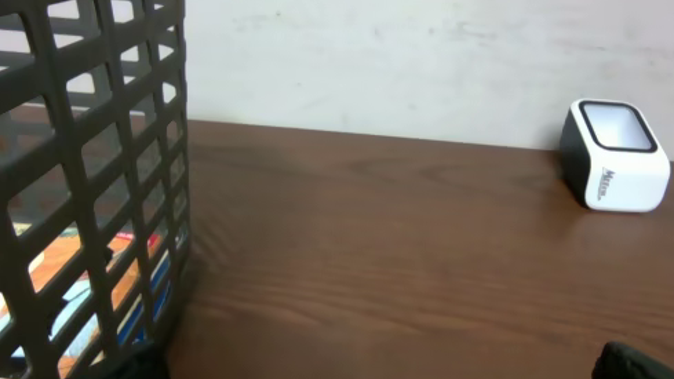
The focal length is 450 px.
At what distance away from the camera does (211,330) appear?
314mm

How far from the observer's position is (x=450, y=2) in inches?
20.67

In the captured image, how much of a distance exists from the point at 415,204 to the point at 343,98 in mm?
208

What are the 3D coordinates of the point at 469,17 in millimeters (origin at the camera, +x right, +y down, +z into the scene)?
(159, -206, 530)

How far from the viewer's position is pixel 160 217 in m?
0.249

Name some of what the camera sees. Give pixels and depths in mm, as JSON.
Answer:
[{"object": "basket wall", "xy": [59, 166], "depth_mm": 157}]

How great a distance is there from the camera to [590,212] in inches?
17.84

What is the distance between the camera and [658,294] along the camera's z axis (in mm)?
345

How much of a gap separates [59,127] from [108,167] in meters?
0.035

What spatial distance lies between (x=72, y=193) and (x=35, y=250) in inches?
0.98

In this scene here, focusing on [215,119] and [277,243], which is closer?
[277,243]

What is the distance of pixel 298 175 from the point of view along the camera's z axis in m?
0.508

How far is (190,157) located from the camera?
1.779 feet

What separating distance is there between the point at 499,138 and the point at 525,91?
7.0 cm

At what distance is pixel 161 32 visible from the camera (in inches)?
8.77

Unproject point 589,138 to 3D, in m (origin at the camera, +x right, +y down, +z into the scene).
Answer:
(0.269, -0.055, 0.456)

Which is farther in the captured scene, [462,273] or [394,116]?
[394,116]
